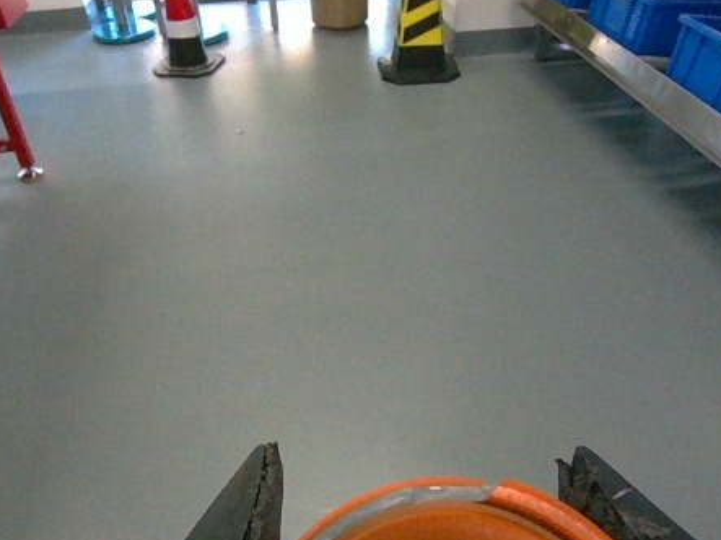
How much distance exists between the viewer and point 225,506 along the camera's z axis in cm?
7.6

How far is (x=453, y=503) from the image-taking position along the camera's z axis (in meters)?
0.071

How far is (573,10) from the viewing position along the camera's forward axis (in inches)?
95.24

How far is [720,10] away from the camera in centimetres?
204.9

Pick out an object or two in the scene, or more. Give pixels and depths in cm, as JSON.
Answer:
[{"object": "steel shelf", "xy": [716, 130], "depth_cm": 168.9}, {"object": "blue crates", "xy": [716, 28], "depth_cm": 186.3}]

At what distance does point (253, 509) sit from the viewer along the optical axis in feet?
0.240

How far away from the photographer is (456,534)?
6.9 cm

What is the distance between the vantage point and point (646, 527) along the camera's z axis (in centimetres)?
7.1

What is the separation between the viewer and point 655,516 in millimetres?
79
